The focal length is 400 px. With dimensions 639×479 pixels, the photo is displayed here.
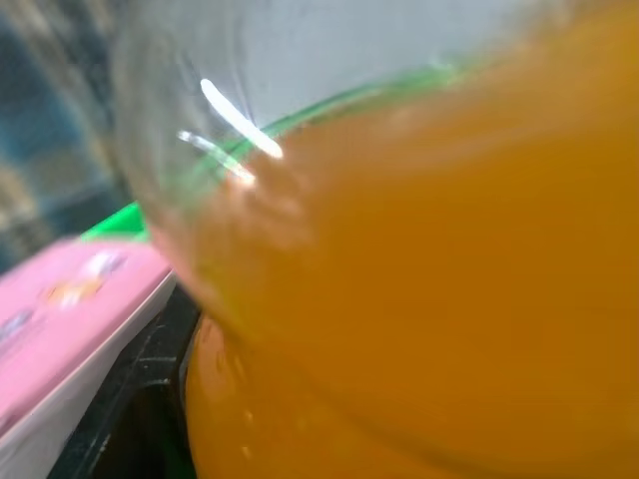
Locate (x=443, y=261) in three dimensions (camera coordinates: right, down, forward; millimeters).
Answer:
(27, 4, 84)

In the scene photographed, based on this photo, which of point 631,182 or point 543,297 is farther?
point 631,182

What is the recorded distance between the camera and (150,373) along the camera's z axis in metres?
0.07

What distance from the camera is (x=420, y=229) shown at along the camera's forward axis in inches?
3.74

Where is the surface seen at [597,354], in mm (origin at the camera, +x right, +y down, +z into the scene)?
(45, 19, 63)

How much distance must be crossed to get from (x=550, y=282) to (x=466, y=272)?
0.058 feet

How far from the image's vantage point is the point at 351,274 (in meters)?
0.08

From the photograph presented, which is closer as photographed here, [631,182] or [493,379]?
[493,379]

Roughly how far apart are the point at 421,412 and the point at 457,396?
0.045 feet

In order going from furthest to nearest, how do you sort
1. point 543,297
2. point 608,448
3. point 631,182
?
point 631,182
point 543,297
point 608,448

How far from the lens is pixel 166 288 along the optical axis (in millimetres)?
70

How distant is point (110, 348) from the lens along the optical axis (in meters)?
0.07

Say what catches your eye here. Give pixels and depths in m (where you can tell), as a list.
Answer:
- pink carton (60,319)
- bottle (419,300): 0.075 m

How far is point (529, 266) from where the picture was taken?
0.08 m

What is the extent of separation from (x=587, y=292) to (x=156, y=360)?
84 mm

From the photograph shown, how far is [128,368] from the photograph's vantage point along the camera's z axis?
7.0 centimetres

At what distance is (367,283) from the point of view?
0.261 ft
